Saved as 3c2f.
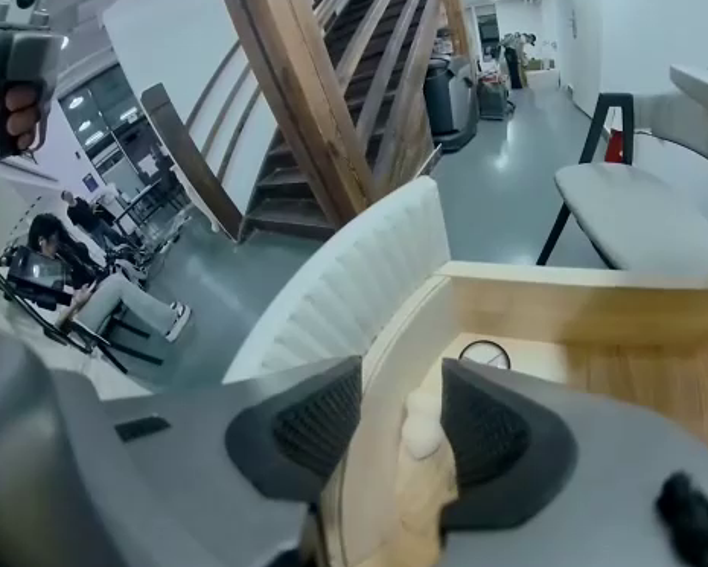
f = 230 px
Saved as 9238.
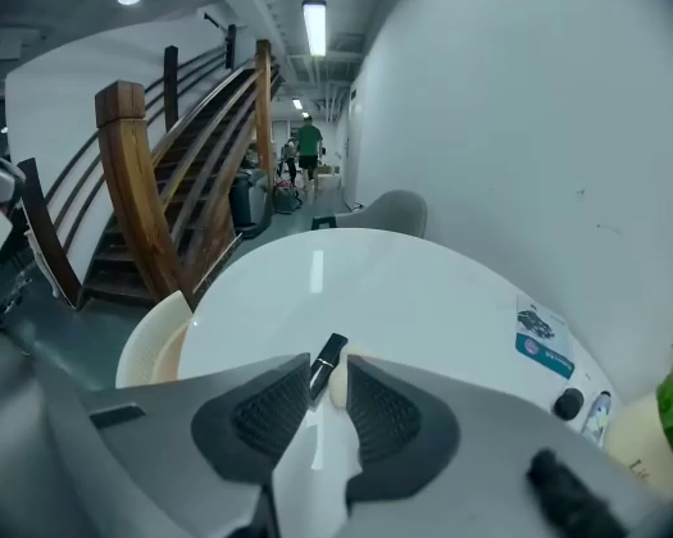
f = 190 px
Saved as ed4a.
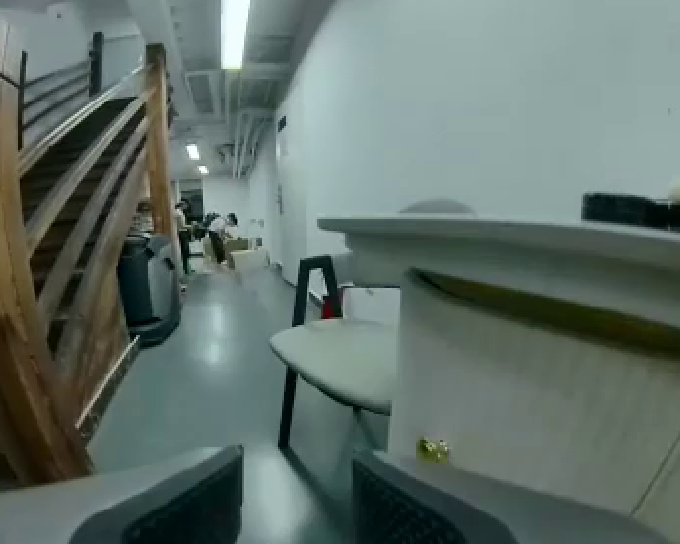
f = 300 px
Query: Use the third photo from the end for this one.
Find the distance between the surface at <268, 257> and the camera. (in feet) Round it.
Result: 5 ft.
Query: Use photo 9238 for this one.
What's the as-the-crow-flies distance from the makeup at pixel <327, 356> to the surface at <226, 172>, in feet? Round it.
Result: 6 ft
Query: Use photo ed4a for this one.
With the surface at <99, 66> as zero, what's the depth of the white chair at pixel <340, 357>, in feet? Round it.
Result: Roughly -8 ft.
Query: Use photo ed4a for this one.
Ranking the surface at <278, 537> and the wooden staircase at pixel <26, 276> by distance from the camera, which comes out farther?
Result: Probably the surface at <278, 537>.
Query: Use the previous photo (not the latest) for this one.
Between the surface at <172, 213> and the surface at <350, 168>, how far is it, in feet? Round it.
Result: Just about 8 ft.
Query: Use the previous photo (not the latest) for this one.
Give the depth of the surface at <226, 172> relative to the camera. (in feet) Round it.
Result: Somewhere near 5 ft.
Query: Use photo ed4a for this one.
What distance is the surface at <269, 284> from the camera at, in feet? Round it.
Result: Roughly 11 ft.
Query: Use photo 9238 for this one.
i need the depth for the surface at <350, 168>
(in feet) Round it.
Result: Roughly 9 ft from the viewpoint.
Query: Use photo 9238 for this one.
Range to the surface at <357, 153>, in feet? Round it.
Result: Its depth is about 8 ft.
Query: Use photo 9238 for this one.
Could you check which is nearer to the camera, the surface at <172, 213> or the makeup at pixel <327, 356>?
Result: I'd say the makeup at pixel <327, 356>.
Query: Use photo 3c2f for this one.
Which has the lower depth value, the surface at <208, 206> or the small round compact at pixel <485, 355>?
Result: Closer: the small round compact at pixel <485, 355>
